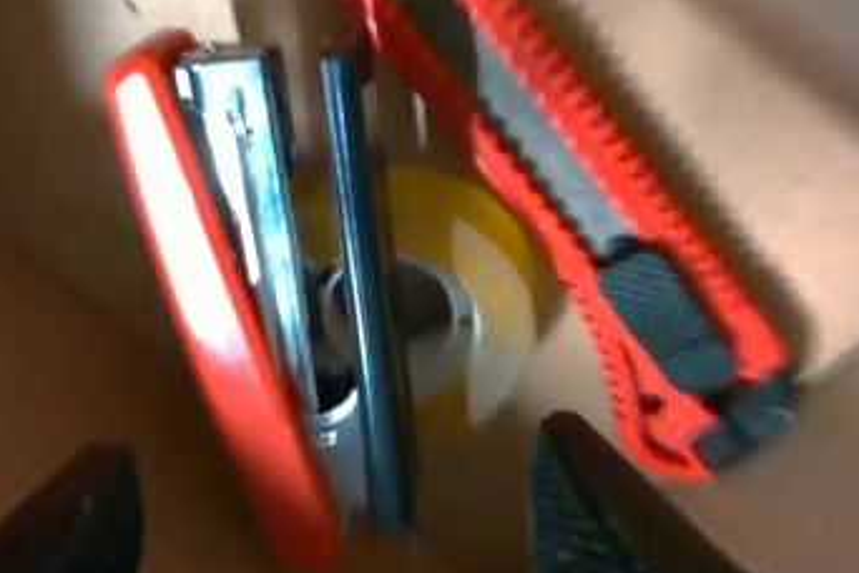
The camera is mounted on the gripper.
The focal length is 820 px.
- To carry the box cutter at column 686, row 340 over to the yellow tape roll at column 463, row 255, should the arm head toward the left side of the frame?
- Yes
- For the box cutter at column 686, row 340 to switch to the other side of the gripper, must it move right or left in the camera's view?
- Left
